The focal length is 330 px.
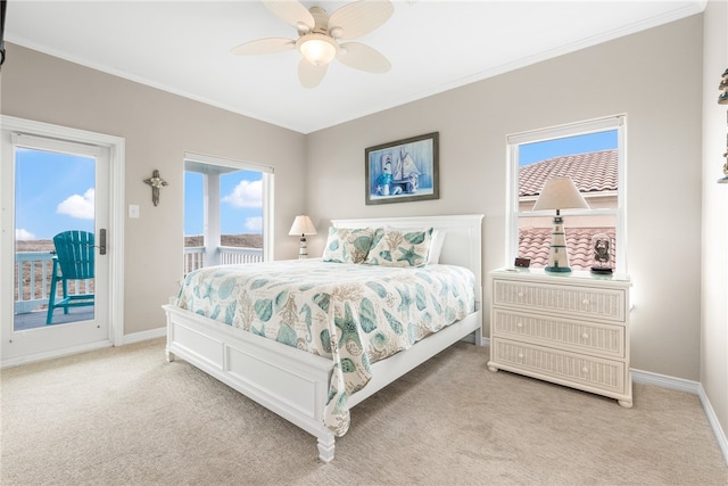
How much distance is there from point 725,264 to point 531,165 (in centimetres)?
158

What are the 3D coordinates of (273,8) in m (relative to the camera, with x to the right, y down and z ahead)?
(-0.50, -1.30, 1.82)

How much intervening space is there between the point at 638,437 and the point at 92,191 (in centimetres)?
439

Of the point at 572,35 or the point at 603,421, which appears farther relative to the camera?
the point at 572,35

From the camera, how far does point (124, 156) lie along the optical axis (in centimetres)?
312

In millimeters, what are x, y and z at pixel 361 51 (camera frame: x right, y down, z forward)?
(-19, -1297, 2227)

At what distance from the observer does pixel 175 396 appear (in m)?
2.12

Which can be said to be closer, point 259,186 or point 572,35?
point 572,35

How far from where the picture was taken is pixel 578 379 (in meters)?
2.16

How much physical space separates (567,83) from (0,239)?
15.3ft

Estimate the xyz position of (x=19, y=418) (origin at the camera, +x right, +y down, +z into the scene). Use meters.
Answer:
(-1.96, 1.00, 1.87)

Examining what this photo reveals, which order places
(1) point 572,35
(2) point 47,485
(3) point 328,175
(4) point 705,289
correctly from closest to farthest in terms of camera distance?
(2) point 47,485, (4) point 705,289, (1) point 572,35, (3) point 328,175

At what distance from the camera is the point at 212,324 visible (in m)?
2.20

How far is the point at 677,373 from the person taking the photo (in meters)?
2.22

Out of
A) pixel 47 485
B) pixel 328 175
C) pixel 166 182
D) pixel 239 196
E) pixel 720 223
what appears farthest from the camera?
pixel 239 196

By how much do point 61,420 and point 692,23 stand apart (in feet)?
15.2

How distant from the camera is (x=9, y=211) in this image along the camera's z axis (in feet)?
8.55

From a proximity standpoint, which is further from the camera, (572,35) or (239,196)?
(239,196)

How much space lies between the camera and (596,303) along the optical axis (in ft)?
6.92

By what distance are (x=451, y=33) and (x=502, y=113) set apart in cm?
89

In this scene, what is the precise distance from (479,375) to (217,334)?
190 cm

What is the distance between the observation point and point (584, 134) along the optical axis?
105 inches

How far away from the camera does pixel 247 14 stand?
2.27 m
